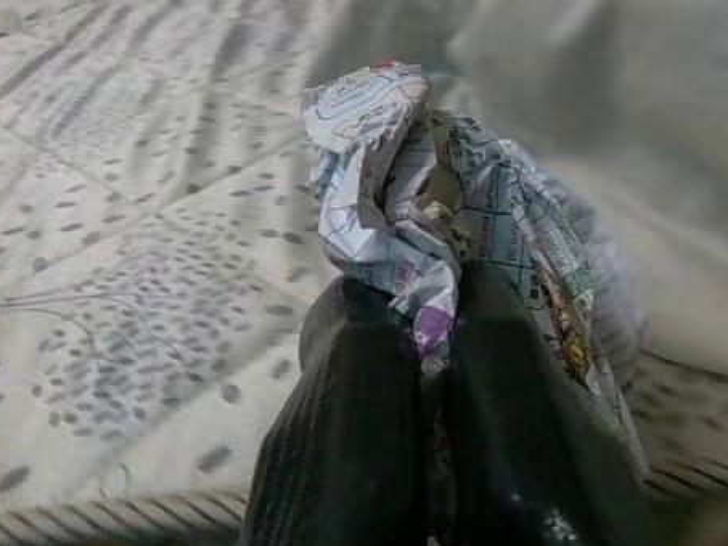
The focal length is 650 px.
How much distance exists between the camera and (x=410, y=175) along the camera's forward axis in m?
0.094

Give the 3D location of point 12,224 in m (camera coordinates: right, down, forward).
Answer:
(-0.151, -0.021, 0.280)

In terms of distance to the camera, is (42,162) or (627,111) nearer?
(627,111)

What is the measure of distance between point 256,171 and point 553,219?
7.53 inches

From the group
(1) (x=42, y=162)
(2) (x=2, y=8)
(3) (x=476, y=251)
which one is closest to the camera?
(3) (x=476, y=251)

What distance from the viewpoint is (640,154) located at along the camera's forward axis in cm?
18.3

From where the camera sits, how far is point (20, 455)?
17.7cm

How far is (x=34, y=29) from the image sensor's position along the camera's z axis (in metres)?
0.554

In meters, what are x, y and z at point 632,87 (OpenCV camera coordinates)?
(0.073, -0.050, 0.175)

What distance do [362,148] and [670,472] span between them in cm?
10.9

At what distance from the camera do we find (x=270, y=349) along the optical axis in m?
0.197

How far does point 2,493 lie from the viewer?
0.550ft

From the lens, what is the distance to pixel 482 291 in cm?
7.8

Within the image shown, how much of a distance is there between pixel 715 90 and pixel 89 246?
0.221m

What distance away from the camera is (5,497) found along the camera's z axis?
0.167 m

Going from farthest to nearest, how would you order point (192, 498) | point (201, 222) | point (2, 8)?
1. point (2, 8)
2. point (201, 222)
3. point (192, 498)

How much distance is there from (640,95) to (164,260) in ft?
0.554

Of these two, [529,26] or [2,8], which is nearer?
[529,26]

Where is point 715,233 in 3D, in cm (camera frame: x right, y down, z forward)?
(9.4, -1.0, 17.2)

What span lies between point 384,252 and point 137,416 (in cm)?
12.7

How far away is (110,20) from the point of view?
0.547 metres

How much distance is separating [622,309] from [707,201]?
61 millimetres

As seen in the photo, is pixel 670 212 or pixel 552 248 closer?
pixel 552 248
